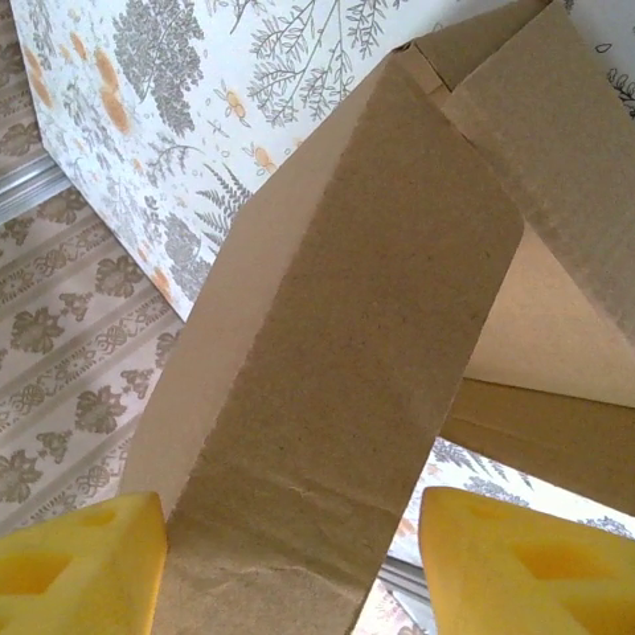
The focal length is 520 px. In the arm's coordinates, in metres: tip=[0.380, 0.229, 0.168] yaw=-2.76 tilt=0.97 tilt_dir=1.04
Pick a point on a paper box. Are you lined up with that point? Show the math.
Paper box: at (474, 241)
Going straight down, the gripper lands at: (446, 369)
Gap right in the picture ≈ -0.014 m, ignoring height (the point only appears right of the landing spot because of the viewpoint)
Gap up in the picture ≈ 0.012 m
Picture right, in the arm's axes = (cos(yaw), sin(yaw)) = (cos(-2.76), sin(-2.76)) = (-0.928, -0.372)
Picture up, in the arm's axes = (-sin(yaw), cos(yaw)) = (0.372, -0.928)
Move = gap right × picture right + gap up × picture up = -0.014 × (-0.928, -0.372) + 0.012 × (0.372, -0.928) = (0.017, -0.006) m
Target = tip + move = (0.380, 0.229) + (0.017, -0.006) = (0.397, 0.223) m
Length of the move = √(0.017² + (-0.006)²) = 0.018 m
Lined up (within 0.02 m)? 0.018 < 0.02, so yes
